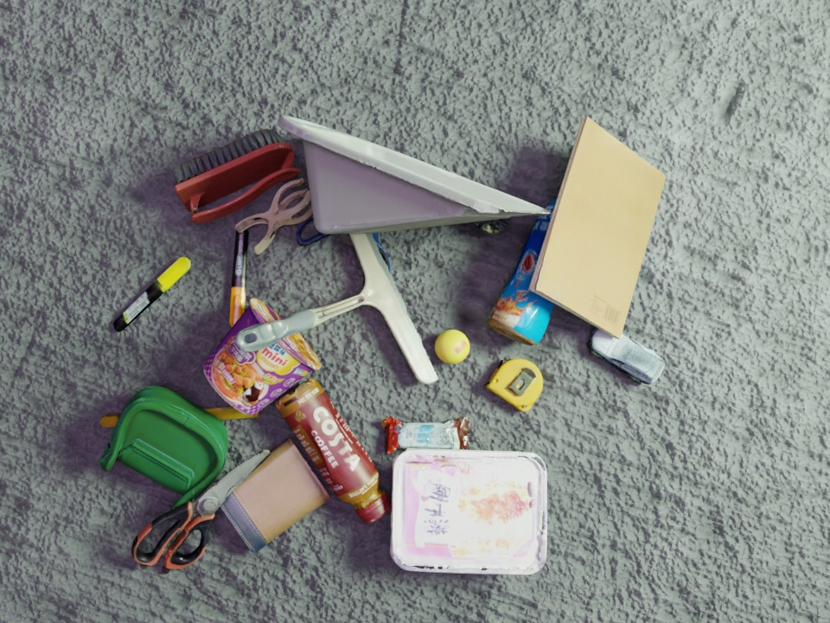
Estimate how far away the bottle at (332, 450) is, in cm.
91.9
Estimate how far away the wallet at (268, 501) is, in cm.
93.2
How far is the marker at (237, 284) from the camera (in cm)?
95.4
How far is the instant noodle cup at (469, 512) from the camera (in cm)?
91.1
